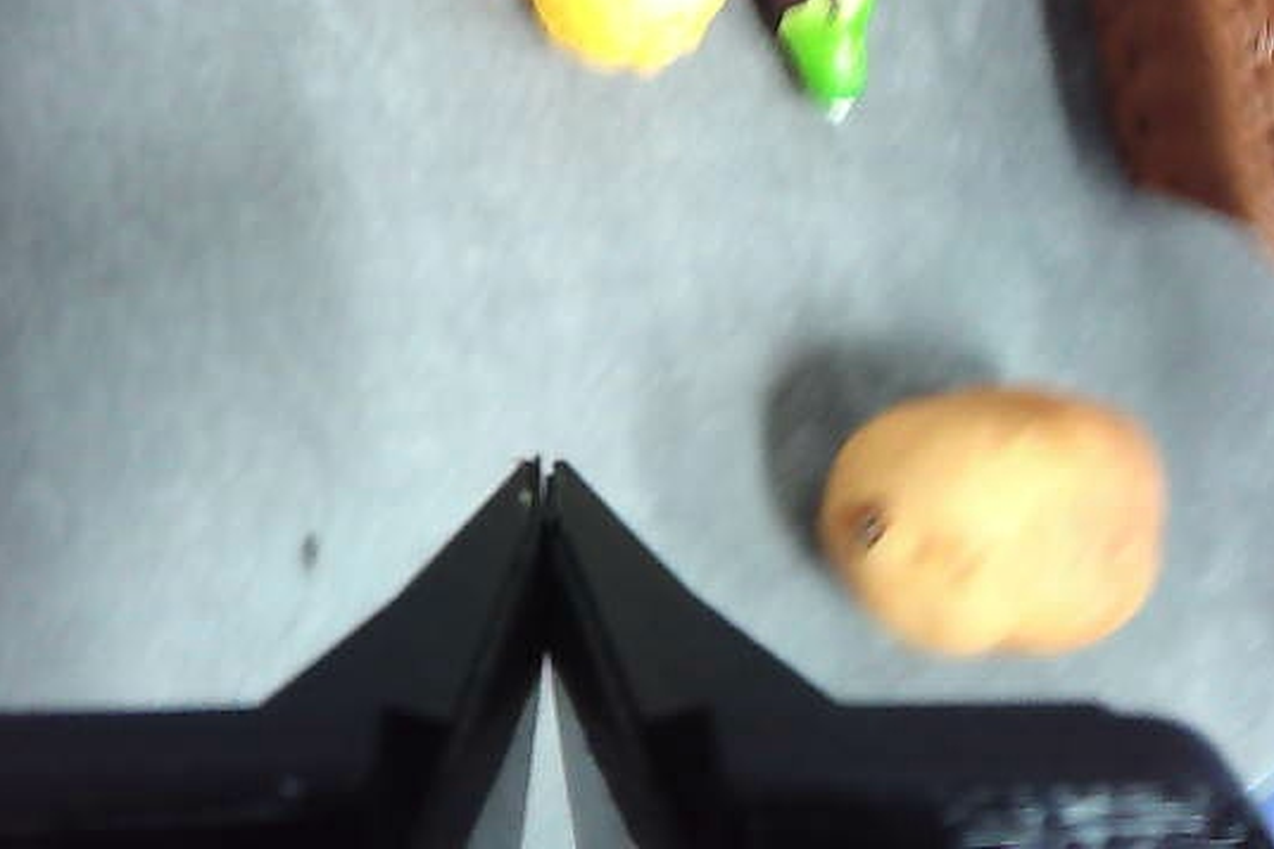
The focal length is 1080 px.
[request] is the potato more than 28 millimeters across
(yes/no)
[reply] yes
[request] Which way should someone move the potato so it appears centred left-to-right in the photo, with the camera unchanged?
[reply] left
